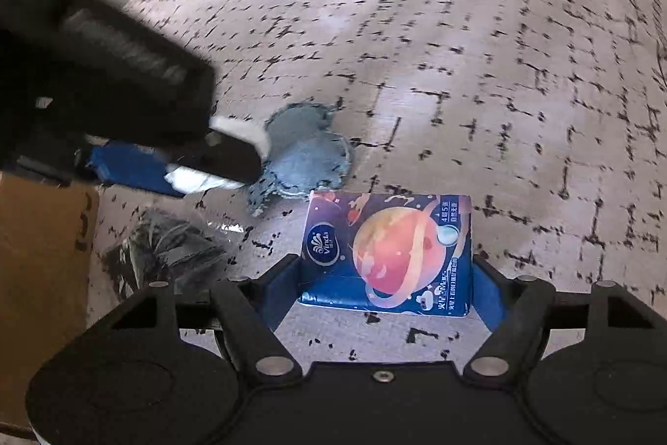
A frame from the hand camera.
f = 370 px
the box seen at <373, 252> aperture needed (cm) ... 4
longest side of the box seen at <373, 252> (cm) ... 6
